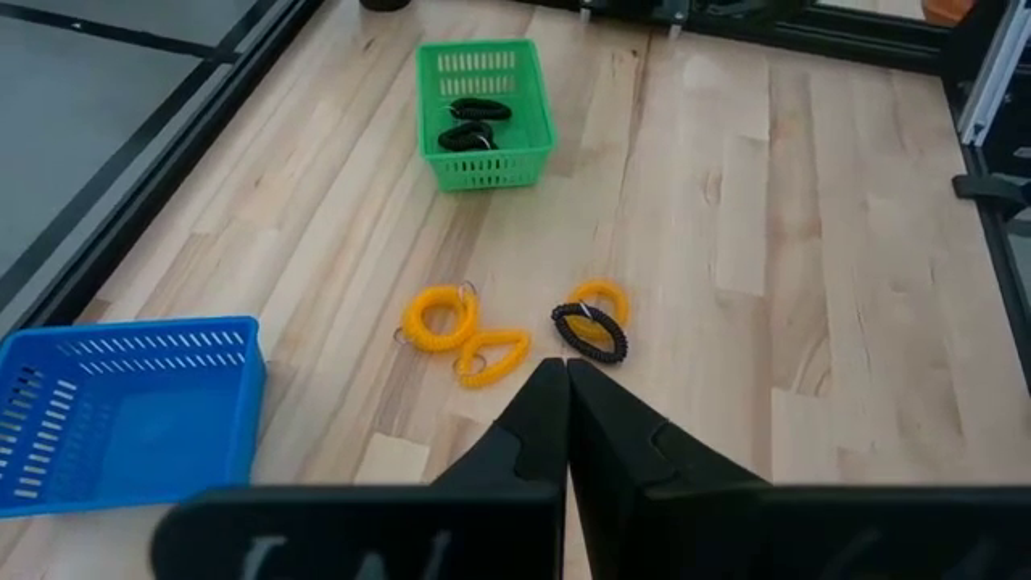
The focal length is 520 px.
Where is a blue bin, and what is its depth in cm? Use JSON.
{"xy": [131, 403], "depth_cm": 36.7}
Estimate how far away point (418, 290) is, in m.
0.423
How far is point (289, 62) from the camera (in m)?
0.566
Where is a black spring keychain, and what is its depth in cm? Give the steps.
Location: (564, 311)
Opposite edges: (555, 307), (626, 355)
Size in pixels = √((626 - 555)² + (355 - 307)²) = 86 px
Actual size ≈ 6.4 cm
Depth = focal length × actual size / size in pixels = 520 × 6.4 / 86 = 38.7 cm
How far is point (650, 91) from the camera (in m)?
0.564
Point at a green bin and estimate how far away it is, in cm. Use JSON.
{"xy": [488, 70], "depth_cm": 52.1}
